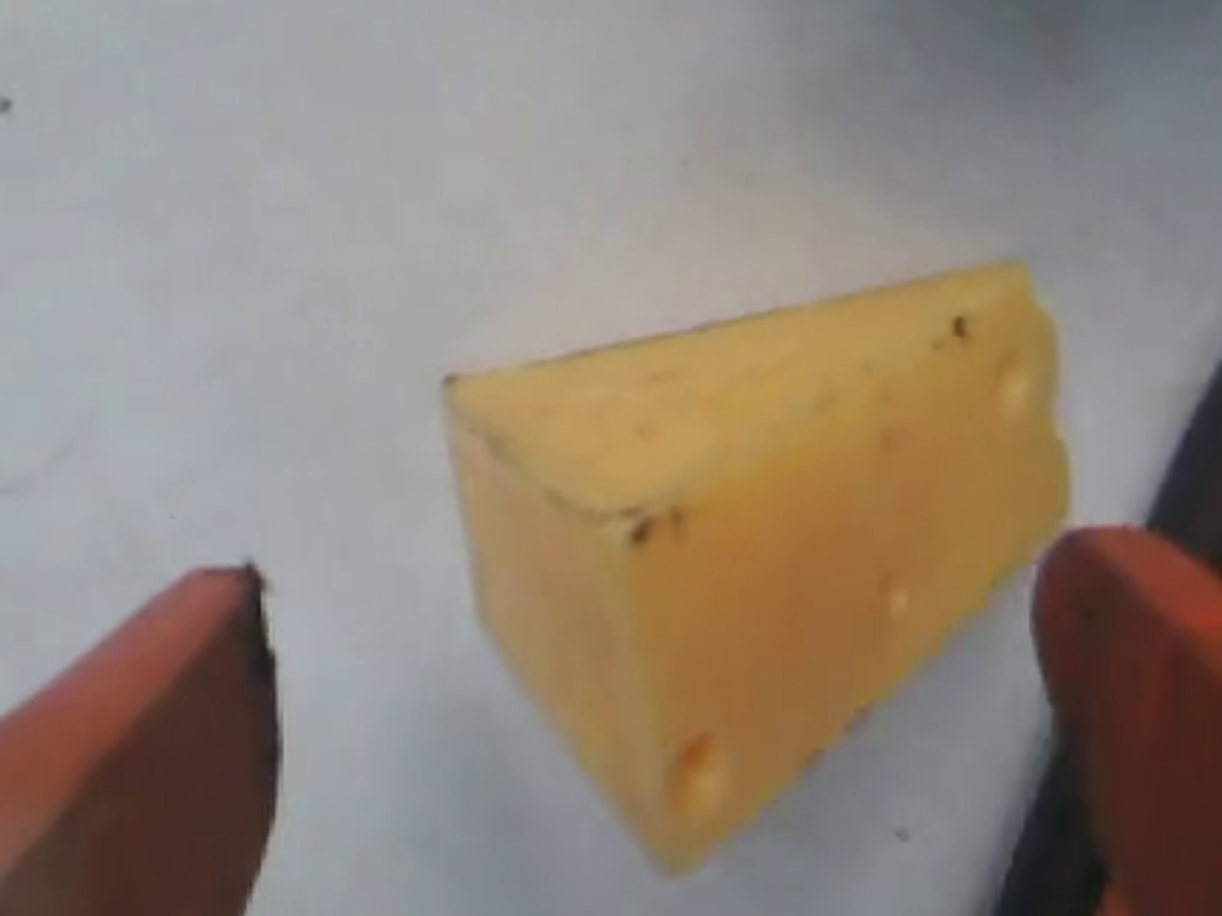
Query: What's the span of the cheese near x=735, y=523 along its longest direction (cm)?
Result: 7 cm
